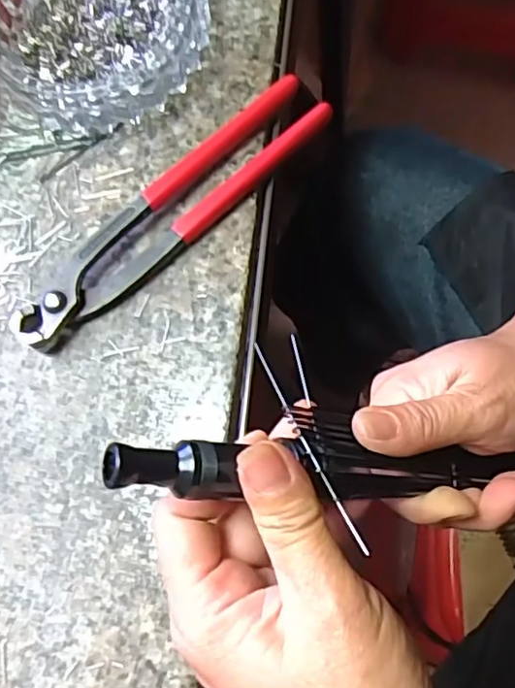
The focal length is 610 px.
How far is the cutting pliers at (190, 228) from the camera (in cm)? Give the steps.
Edges: (34, 350), (324, 102)
True size across the view ≈ 19.9 cm
Apparent size = √((324 - 34)² + (350 - 102)²) = 382 px
Distance from the camera = focal length × true size / apparent size = 610 × 19.9 / 382 = 31.8 cm
